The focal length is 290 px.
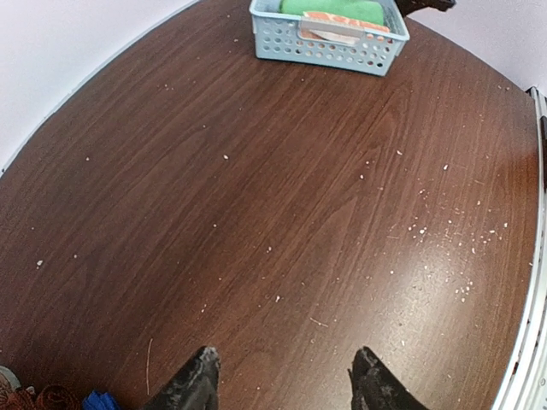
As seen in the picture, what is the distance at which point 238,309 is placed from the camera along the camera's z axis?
0.817 feet

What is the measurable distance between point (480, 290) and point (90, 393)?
43.1 cm

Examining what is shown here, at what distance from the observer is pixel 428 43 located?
44.0 cm

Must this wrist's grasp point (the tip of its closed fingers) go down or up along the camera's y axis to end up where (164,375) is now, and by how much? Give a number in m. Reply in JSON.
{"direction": "down", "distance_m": 0.095}

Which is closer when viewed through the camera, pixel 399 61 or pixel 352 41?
pixel 352 41

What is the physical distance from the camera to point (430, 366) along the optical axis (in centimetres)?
23.5

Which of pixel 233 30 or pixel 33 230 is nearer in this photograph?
pixel 33 230

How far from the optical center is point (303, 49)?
0.35 meters

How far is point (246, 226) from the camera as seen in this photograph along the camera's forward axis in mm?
279

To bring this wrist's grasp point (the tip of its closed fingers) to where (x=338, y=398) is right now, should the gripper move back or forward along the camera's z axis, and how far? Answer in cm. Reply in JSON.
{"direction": "forward", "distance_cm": 12.9}

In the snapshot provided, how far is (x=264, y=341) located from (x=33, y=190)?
1.111ft

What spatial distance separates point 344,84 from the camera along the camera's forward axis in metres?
0.36

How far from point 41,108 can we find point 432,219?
0.57m

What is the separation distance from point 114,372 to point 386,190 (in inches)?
13.40

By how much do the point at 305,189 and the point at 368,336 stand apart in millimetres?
162

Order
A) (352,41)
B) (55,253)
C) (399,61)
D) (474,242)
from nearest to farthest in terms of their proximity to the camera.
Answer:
1. (55,253)
2. (474,242)
3. (352,41)
4. (399,61)

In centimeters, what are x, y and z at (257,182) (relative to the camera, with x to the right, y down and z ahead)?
(-2.4, -3.3, 29.8)

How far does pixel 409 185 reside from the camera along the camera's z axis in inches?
12.23

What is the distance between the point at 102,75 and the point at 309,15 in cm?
32.1

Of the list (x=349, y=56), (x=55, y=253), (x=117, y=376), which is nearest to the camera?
(x=117, y=376)

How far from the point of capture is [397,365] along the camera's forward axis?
236mm

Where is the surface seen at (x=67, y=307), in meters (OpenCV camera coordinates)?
(-0.221, 0.098, 0.231)

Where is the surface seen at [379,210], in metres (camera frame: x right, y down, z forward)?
(0.105, -0.003, 0.295)

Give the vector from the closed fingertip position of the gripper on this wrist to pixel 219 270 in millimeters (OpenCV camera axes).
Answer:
(-58, 0, 168)

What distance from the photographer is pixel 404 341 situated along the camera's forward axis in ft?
0.80

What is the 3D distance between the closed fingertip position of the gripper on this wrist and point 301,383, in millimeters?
167

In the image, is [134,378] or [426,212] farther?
[426,212]
